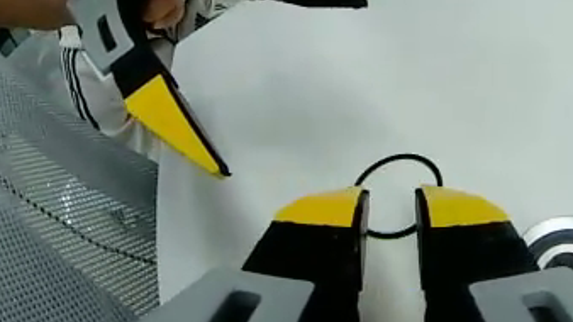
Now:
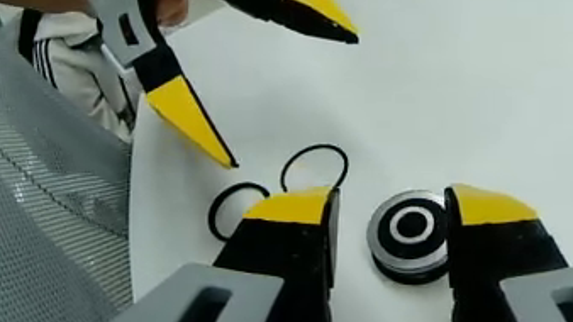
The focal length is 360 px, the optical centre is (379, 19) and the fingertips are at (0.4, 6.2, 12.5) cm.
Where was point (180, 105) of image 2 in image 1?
[161, 110]
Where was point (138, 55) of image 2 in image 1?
[115, 58]
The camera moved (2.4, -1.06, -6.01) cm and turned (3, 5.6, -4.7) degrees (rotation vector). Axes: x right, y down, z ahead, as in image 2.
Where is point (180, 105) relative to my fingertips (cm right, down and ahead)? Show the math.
In image 1: (161, 110)
Lens distortion: too large to triangulate
Estimated depth ≈ 13.8 cm
Right of the camera ≈ -8.8 cm
Down from the camera ≈ 3.8 cm
From the fingertips = (right, down, depth) - fingertips = (-8.8, 3.8, 13.8) - (0.4, 6.2, 12.5) = (-9.2, -2.4, 1.3) cm
Between the fingers? no
